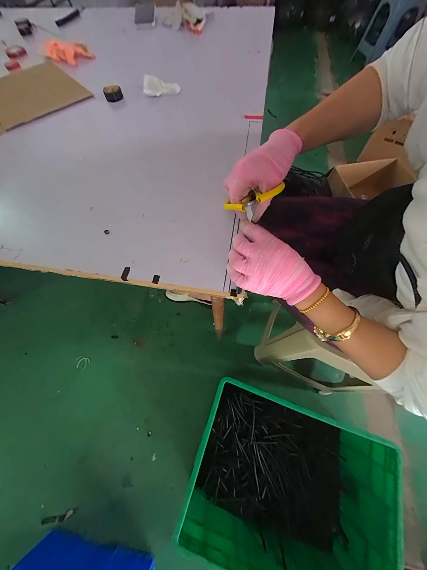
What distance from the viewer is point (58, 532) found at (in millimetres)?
640

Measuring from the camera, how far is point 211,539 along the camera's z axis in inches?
20.03

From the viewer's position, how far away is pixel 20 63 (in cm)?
60.9

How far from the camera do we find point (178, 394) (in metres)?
0.839

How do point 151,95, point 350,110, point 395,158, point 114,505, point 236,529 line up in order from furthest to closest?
point 395,158 → point 114,505 → point 236,529 → point 151,95 → point 350,110

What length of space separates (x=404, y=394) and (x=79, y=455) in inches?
45.04

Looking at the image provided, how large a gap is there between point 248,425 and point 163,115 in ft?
3.528

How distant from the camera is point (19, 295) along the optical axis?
1025 mm

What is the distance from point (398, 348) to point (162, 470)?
34.22 inches

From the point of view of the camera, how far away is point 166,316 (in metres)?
0.985

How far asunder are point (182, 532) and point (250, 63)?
1.338 m

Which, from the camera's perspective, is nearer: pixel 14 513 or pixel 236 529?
pixel 236 529

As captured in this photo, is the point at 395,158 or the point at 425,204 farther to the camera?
the point at 395,158

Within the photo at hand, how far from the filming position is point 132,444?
2.527ft

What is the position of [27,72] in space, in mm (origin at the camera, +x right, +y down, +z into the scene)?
(-589, -674, 610)

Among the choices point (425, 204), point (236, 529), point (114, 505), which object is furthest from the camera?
point (114, 505)

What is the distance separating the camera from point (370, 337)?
0.284 meters

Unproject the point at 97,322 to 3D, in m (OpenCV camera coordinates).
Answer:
(-0.621, 0.201, 1.029)

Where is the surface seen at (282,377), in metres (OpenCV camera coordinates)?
(0.319, 0.425, 0.885)

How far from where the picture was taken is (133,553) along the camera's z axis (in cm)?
63.8

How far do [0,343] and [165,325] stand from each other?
76.5 cm

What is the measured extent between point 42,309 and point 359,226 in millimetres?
1363

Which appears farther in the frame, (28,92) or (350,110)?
(28,92)
